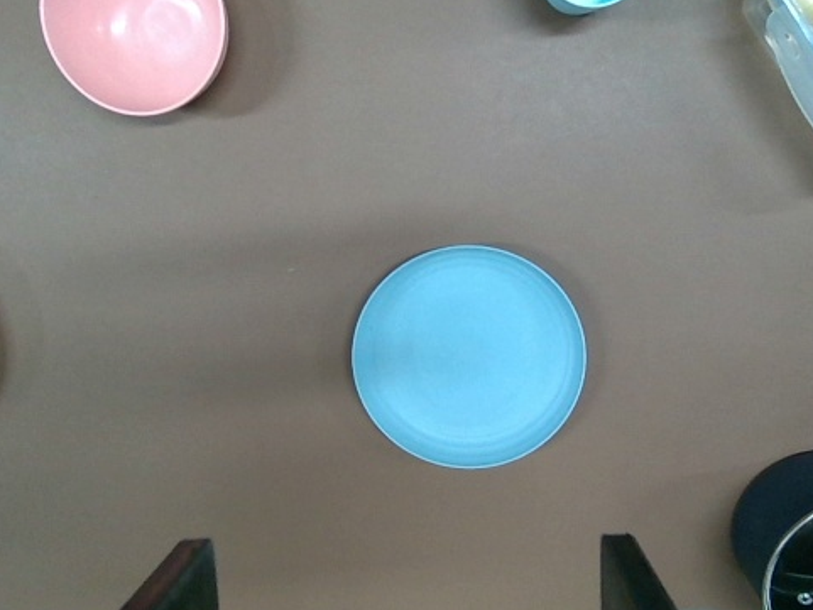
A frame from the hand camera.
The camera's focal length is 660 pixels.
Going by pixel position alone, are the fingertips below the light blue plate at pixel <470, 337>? Yes.
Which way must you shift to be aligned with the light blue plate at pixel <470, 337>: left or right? Relative to my fingers, the light blue plate at pixel <470, 337> is on my right.
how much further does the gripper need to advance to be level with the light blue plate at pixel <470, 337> Ignoring sideways offset, the light blue plate at pixel <470, 337> is ahead of the fingertips along the tool axis by 16.2 inches.
